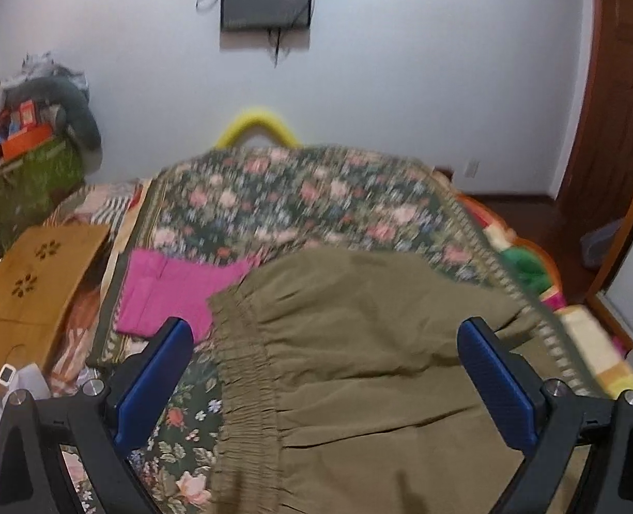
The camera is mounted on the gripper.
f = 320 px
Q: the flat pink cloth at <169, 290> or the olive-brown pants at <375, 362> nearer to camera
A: the olive-brown pants
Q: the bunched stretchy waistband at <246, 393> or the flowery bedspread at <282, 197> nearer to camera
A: the bunched stretchy waistband
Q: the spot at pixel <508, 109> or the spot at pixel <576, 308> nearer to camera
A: the spot at pixel <576, 308>
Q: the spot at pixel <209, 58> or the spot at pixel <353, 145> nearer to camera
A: the spot at pixel <209, 58>
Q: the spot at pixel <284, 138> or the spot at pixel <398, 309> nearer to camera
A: the spot at pixel <398, 309>
